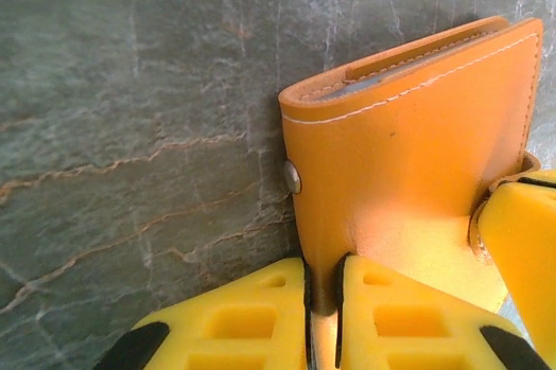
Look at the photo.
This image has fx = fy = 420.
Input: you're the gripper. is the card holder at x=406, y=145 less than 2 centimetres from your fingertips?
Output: No
